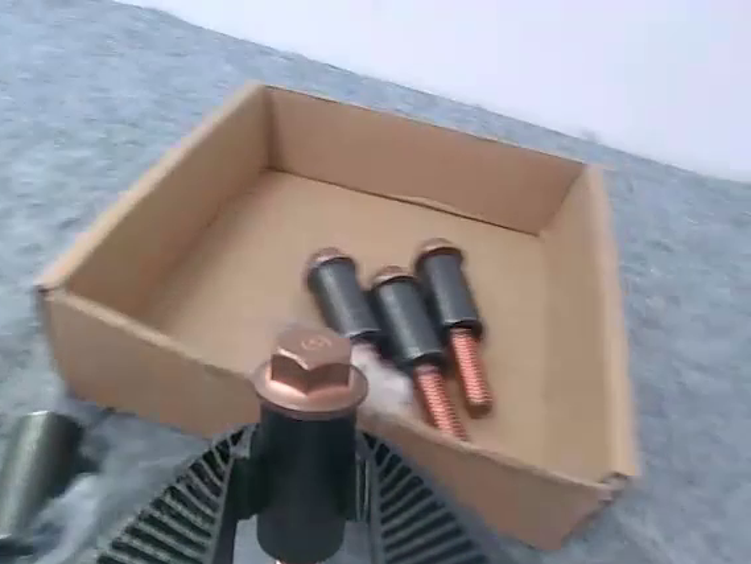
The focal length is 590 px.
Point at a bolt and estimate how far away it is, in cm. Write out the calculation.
Position in the image: (438, 264)
Opposite edges: (442, 332), (480, 321)
Apparent size = sqrt((480 - 442)**2 + (332 - 321)**2) = 40 px
True size ~ 1.4 cm
Distance from the camera = focal length * true size / apparent size = 590 * 1.4 / 40 = 20.6 cm
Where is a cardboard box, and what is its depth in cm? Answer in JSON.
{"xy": [165, 304], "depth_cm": 21.2}
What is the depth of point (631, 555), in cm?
17.0
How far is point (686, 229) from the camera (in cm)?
30.7
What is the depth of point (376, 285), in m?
0.209
